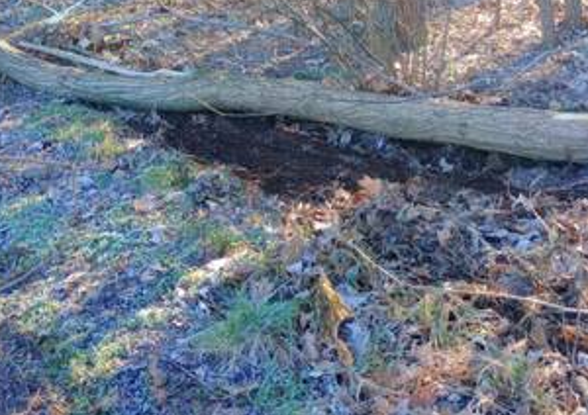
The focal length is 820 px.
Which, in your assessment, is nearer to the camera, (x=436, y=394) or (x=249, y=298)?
(x=436, y=394)

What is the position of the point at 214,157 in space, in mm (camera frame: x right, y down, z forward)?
(-637, -404, 6581)

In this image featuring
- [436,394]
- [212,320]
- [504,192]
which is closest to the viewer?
[436,394]

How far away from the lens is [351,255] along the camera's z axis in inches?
181

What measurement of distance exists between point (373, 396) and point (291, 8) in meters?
3.79

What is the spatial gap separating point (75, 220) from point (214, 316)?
1.60m

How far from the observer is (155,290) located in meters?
4.80

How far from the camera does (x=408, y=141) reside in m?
6.41

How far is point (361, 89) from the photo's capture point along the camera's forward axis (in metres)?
6.87

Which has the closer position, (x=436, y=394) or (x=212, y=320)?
(x=436, y=394)

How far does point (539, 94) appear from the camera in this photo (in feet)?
21.9

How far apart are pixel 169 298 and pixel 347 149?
92.9 inches

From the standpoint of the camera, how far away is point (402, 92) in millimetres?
6750

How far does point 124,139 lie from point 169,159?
0.61 meters

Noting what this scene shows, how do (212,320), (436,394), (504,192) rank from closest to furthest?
(436,394) → (212,320) → (504,192)

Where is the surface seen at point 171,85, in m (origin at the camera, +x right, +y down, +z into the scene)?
(-1.07, -1.07, 7.11)

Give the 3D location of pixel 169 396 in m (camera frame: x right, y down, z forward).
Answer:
(-0.61, 0.93, 4.11)

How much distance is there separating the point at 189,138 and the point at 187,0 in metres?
2.54

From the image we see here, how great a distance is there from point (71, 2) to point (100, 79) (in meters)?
2.63

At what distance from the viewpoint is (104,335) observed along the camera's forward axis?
455 cm

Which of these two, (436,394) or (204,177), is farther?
(204,177)

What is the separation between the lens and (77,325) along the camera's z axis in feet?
15.3

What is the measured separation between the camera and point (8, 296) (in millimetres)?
5023
